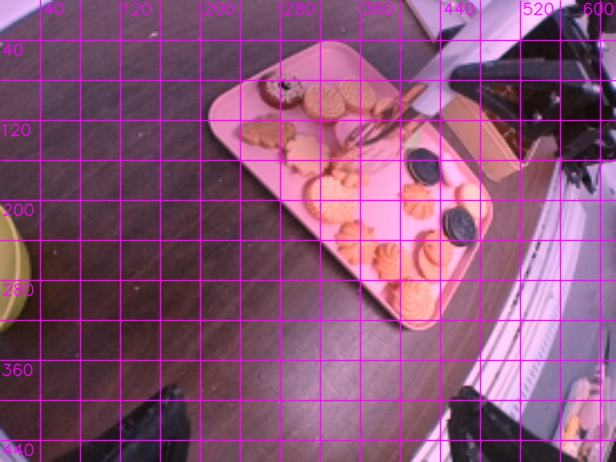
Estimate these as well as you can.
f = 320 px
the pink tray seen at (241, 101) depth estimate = 11.8 in
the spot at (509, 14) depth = 5.2 in
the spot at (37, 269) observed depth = 7.9 in
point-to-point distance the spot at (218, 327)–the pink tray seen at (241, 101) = 8.5 in
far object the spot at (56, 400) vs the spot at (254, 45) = The spot at (254, 45)
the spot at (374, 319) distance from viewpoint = 11.6 in
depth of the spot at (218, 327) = 9.7 in
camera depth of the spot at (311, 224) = 11.3 in
